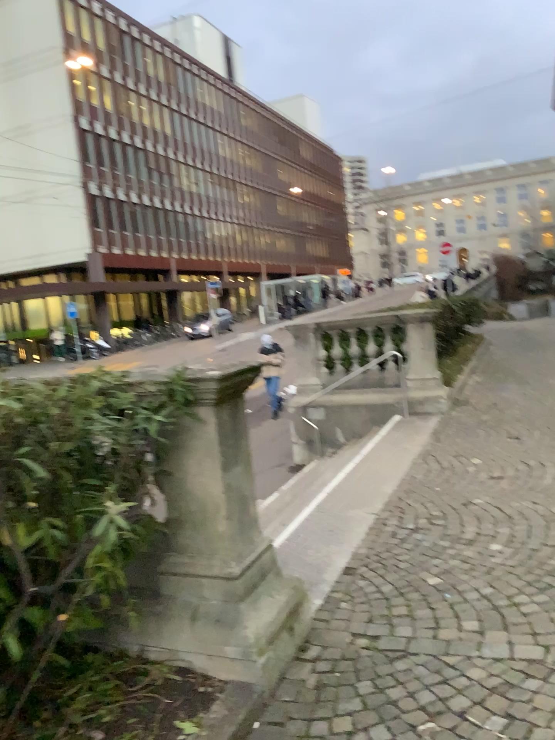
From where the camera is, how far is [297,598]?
323 cm

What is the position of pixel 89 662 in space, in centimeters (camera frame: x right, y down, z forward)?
(-85, 136, 277)

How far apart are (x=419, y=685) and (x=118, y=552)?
140cm

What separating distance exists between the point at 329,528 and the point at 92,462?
7.61 feet

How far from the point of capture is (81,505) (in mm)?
2287

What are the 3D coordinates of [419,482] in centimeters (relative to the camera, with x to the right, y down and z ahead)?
(116, 98, 498)

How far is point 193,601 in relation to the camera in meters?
2.82

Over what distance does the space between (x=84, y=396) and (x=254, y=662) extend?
1431mm

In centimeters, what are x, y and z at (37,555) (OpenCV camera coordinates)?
(-100, 81, 256)

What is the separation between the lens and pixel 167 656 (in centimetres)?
279

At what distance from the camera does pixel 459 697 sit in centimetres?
249

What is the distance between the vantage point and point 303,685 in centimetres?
272

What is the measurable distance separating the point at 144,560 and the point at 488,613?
178 cm

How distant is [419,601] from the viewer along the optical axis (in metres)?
3.35

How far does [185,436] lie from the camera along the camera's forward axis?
2855mm

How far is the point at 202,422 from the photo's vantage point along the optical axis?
9.39 ft

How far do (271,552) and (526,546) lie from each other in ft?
5.71
